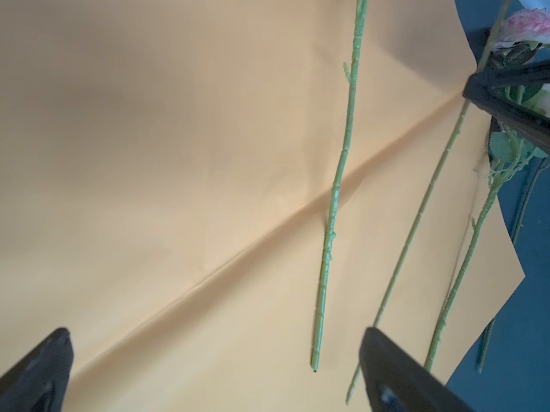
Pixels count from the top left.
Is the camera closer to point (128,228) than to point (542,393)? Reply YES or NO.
YES
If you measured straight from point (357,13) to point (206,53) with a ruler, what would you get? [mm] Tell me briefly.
Straight line: 161 mm.
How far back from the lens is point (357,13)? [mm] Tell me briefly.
Around 271 mm.
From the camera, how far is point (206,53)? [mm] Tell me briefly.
Approximately 183 mm.
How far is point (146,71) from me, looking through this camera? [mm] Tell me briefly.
I'd estimate 160 mm.
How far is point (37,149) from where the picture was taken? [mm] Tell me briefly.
Around 129 mm.
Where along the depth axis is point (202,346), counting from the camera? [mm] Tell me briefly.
Maybe 198 mm.
